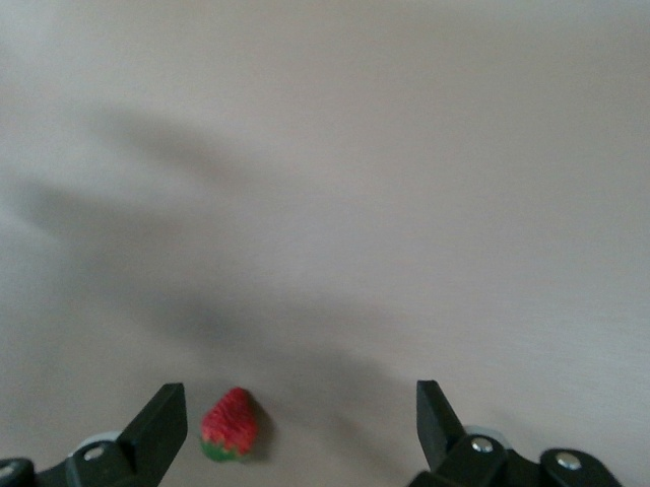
The distance from the camera to the strawberry at (230, 424) is 222 millimetres.
The distance between the camera and the spot at pixel (215, 265) comes out to 264 millimetres.
The distance between the lens and the spot at pixel (87, 444) is 105 millimetres.
The nearer to the camera, of the spot at pixel (520, 374) and the spot at pixel (17, 388), is the spot at pixel (520, 374).
In camera coordinates, the spot at pixel (264, 50) has a depth of 299 millimetres.
The distance separating the spot at pixel (520, 374) and the strawberry at (230, 424) is roughly 160 millimetres.
The camera depth at the spot at pixel (467, 455) is 100 millimetres.
